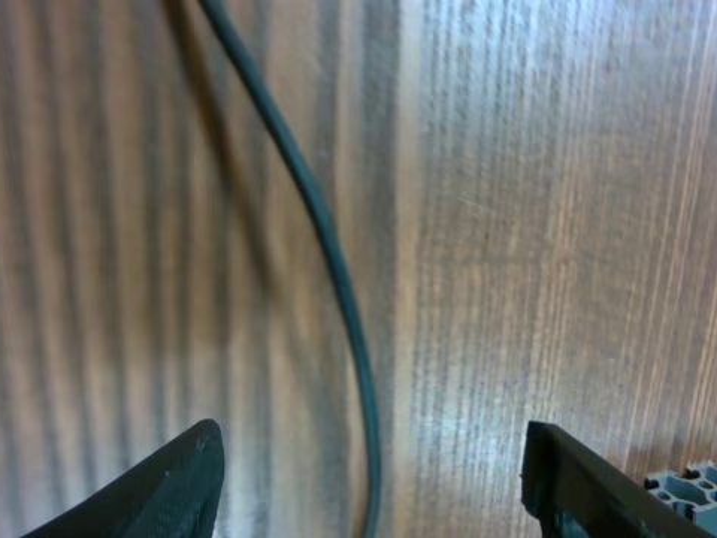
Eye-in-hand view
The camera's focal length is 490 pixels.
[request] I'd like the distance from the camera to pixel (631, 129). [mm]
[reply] 139 mm
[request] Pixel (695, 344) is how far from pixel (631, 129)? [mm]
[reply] 80 mm
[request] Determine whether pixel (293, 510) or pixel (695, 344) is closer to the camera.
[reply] Pixel (293, 510)
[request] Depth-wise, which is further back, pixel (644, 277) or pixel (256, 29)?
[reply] Pixel (644, 277)
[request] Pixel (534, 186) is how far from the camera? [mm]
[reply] 134 mm
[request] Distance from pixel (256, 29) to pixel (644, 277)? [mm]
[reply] 134 mm
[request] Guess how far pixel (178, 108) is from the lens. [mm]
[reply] 107 mm
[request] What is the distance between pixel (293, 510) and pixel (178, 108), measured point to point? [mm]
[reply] 105 mm
